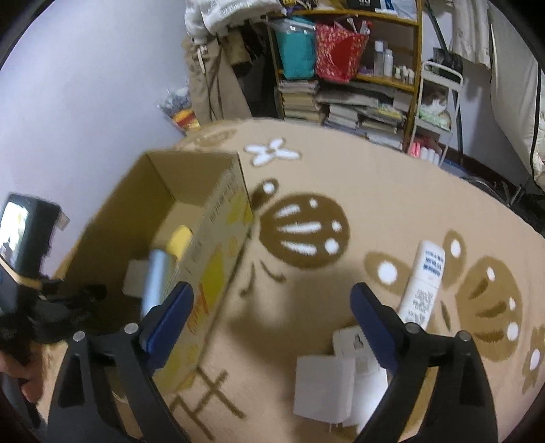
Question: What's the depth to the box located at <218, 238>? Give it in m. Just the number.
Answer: 0.196

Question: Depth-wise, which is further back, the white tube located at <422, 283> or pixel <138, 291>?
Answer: pixel <138, 291>

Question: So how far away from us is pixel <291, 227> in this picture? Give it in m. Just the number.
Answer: 0.271

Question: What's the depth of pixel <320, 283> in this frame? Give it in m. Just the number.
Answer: 0.225

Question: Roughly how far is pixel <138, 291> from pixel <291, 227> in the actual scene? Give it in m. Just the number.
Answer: 0.213

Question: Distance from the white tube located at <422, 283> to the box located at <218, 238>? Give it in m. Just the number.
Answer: 0.226

